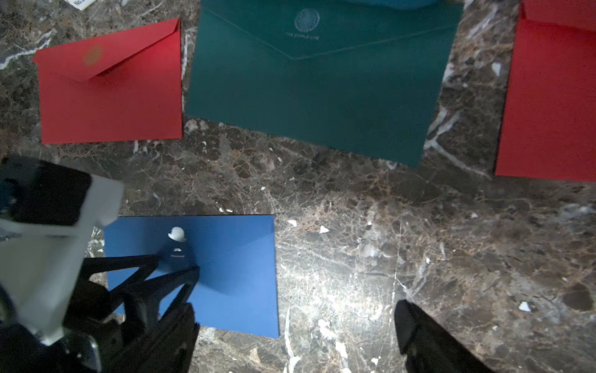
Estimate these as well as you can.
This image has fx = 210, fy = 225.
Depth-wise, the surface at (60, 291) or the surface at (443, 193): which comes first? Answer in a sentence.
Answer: Weighing the surface at (60, 291) against the surface at (443, 193) for camera distance, the nearer is the surface at (60, 291).
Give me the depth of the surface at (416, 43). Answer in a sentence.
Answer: From the viewpoint of this photo, the surface at (416, 43) is 156 millimetres away.
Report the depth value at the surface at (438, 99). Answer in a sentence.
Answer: Along the camera's viewing axis, the surface at (438, 99) is 155 millimetres out.
